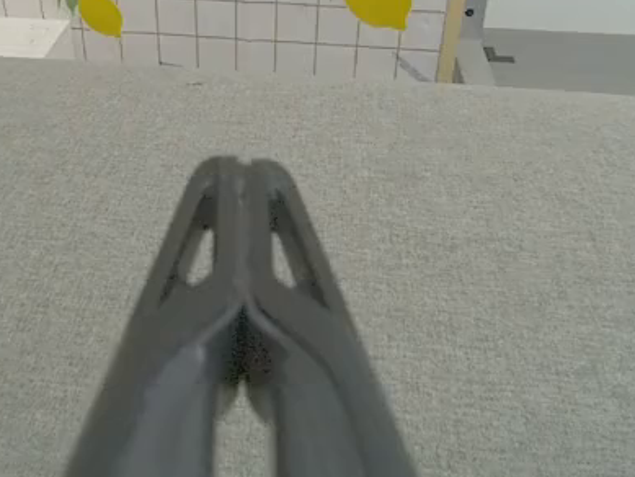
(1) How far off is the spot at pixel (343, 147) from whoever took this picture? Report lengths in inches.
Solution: about 15.2in
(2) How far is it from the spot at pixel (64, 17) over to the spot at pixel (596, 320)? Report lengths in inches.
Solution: about 32.5in
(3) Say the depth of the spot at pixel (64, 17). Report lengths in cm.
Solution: about 95.5cm
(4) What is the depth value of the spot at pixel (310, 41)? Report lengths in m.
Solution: about 0.959m
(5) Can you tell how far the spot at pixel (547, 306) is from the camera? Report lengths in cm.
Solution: about 30.9cm
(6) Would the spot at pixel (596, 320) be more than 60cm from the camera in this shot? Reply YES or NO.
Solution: NO
